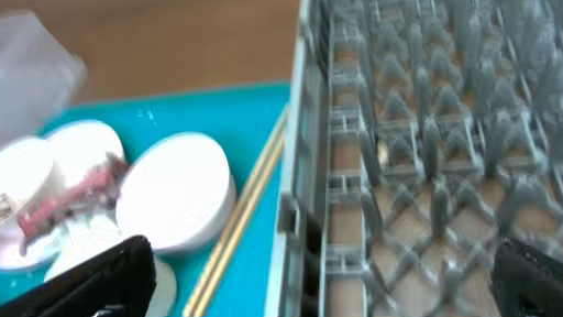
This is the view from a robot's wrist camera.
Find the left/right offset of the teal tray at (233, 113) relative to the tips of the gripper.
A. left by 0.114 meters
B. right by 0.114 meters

A

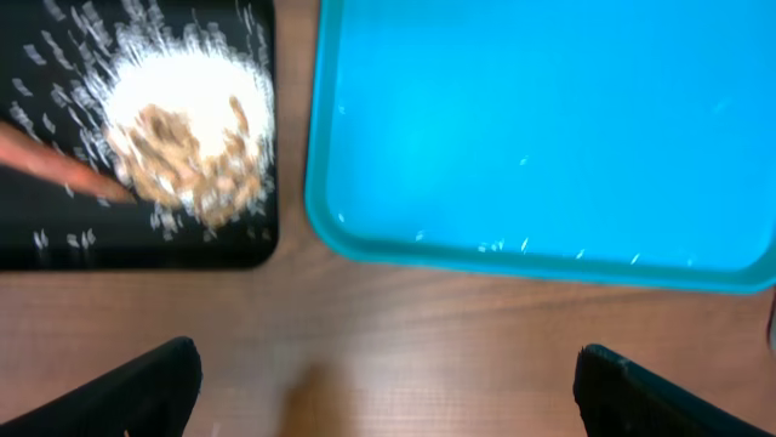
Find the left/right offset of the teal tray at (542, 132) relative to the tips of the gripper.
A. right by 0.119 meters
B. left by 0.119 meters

A

